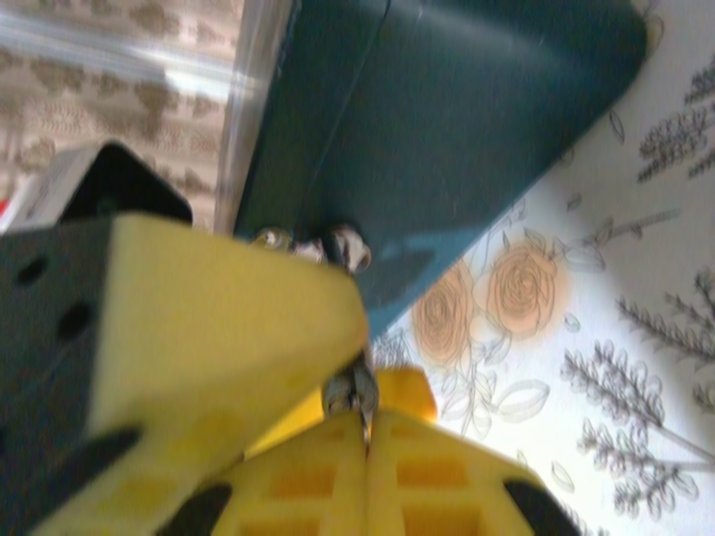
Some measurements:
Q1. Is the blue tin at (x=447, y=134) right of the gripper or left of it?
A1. Right.

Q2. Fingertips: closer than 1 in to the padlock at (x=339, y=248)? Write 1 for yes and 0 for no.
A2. 0

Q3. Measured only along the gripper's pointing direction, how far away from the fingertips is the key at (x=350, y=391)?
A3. 0.2 in.

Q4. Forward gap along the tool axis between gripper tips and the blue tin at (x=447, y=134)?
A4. 1.3 in.

